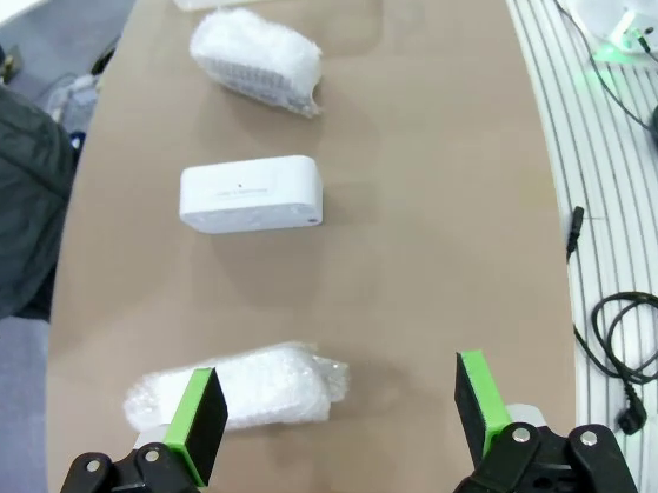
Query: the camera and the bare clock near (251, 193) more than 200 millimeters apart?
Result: Yes
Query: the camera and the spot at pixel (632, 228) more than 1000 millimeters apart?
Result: No
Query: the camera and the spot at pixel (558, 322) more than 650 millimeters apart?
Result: No
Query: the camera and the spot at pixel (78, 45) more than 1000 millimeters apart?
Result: Yes
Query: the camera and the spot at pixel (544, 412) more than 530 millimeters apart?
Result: No
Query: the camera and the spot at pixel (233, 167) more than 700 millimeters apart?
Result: No
